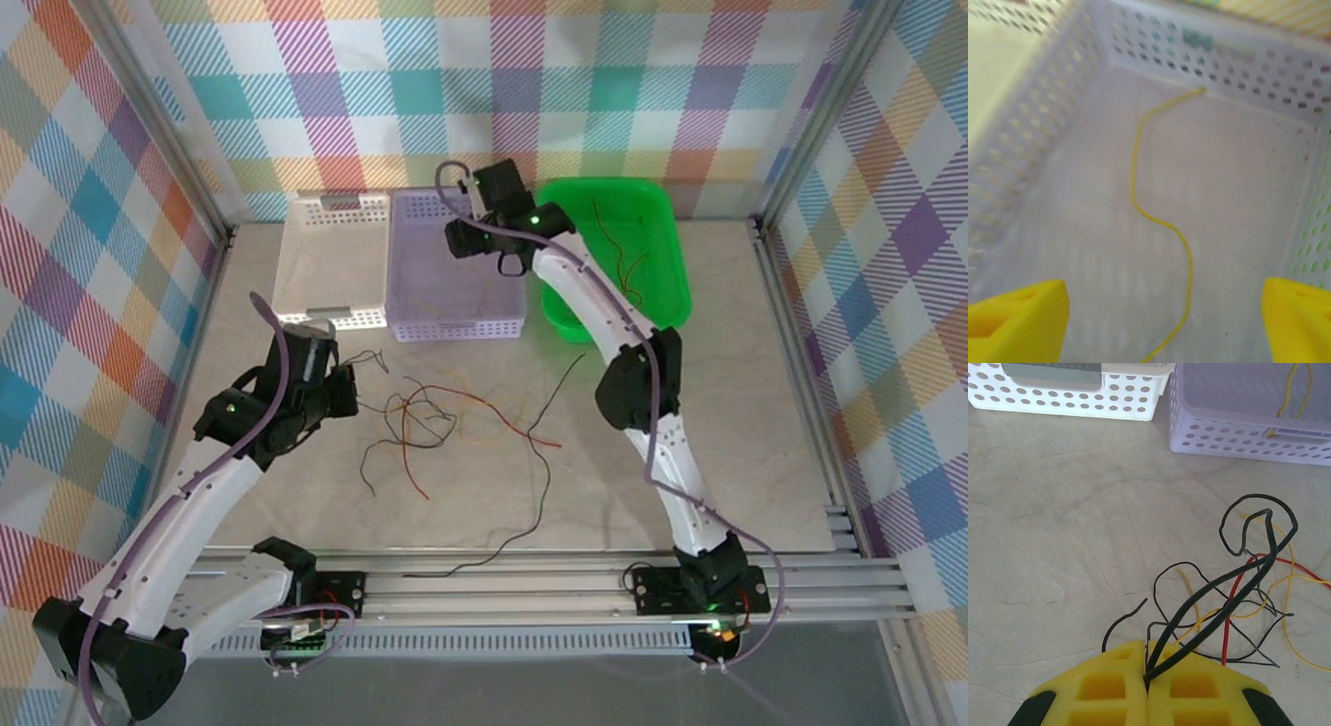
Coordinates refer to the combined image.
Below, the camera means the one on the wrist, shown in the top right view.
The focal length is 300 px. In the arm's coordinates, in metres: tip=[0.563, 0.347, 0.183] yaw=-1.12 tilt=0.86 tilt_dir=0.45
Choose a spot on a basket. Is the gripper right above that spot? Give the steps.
Basket: at (1329, 204)
Where the gripper would land: (1165, 304)
Gap right in the image ~ 0.119 m
Gap up in the image ~ 0.063 m
Image right, in the arm's axes = (cos(yaw), sin(yaw)) = (cos(-1.12), sin(-1.12)) = (0.436, -0.900)
Image up, in the arm's axes = (-sin(yaw), cos(yaw)) = (0.900, 0.436)
Move = gap right * image right + gap up * image up = 0.119 * (0.436, -0.900) + 0.063 * (0.900, 0.436) = (0.109, -0.080) m
New position = tip + move = (0.563, 0.347) + (0.109, -0.080) = (0.672, 0.267) m
Length of the move = sqrt(0.109**2 + (-0.080)**2) = 0.135 m
Lined up (within 0.02 m)? 0.135 >= 0.02, so no
